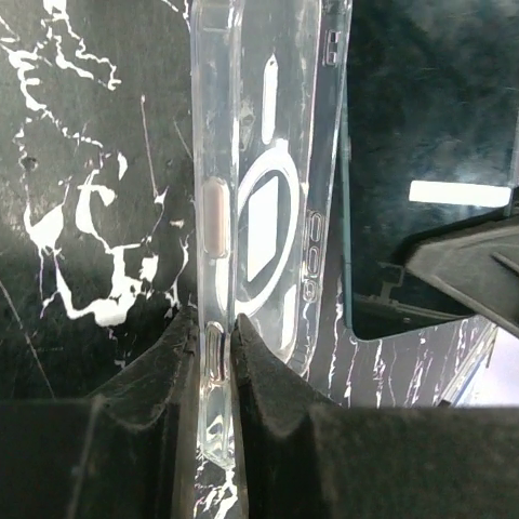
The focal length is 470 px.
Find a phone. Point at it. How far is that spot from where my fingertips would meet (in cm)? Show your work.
Where the fingertips would meet: at (214, 319), depth ≈ 14.9 cm
Phone: at (444, 56), depth ≈ 16.1 cm
Ahead = object depth − fingertip depth = 16.1 − 14.9 = 1.2 cm
Right of the fingertips ≈ 8.0 cm
Down from the fingertips ≈ -9.0 cm
Straight-line distance = √(ahead² + right² + down²) = √(1.2² + 8.0² + (-9.0)²) = 12.1 cm
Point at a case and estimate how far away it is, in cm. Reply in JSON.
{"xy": [269, 45], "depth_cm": 13.9}
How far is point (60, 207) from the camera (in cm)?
10.6
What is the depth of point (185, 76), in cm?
12.3
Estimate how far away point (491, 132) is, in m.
0.174
